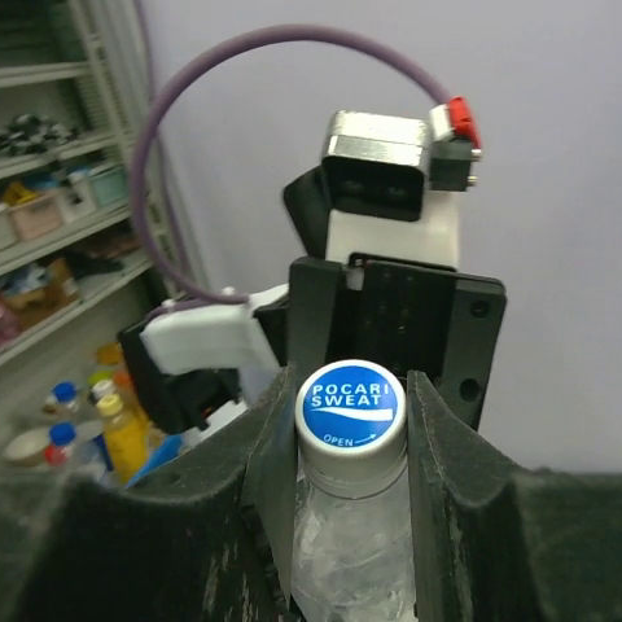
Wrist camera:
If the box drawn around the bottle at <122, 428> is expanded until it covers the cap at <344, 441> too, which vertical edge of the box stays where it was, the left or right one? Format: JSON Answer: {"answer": "left"}
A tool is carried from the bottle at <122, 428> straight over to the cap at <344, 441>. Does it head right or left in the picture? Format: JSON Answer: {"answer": "right"}
